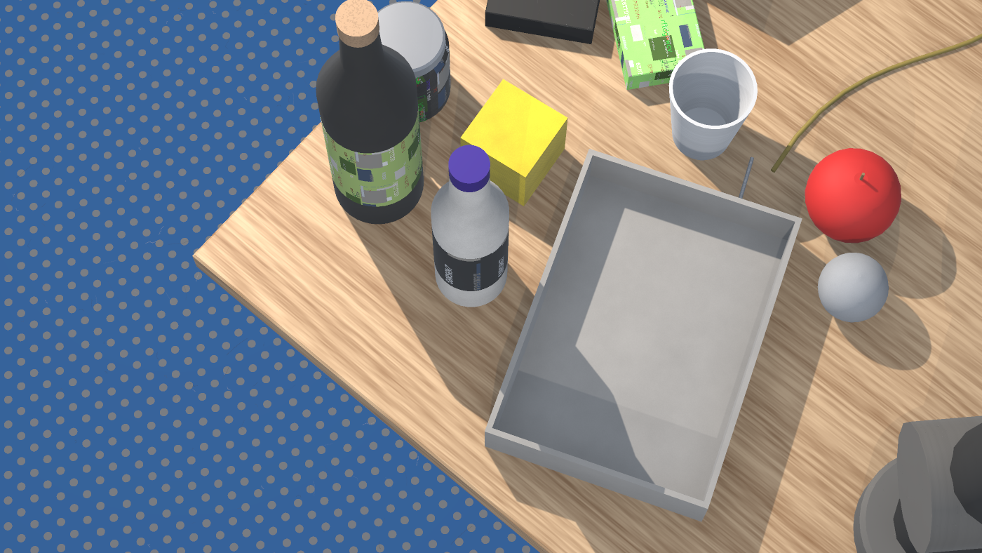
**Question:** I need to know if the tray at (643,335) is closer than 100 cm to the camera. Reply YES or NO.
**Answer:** NO

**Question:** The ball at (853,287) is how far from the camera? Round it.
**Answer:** I'd estimate 153 cm.

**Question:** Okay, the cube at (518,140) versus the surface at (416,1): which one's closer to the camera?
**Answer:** The cube at (518,140) is in front.

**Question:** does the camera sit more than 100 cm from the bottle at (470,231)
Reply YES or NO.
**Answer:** YES

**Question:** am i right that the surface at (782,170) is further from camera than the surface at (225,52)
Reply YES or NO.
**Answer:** NO

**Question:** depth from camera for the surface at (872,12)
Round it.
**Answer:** The surface at (872,12) sits about 168 cm away.

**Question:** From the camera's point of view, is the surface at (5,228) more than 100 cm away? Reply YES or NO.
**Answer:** YES

